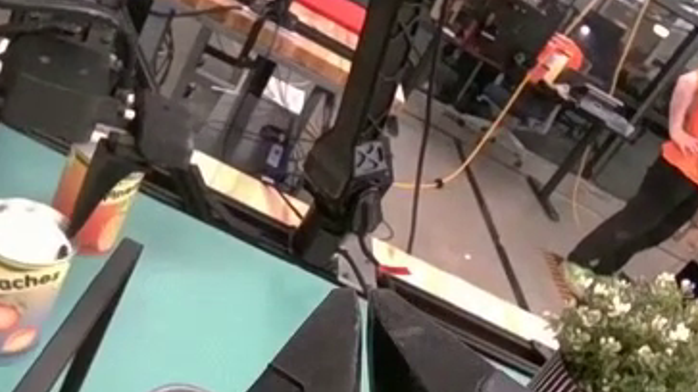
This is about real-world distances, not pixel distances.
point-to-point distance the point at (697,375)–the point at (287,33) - 1.37 m.
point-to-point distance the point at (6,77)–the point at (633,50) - 4.99 m.
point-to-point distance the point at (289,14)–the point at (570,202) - 3.61 m.
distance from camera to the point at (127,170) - 0.41 m.
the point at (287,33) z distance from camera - 1.68 m.
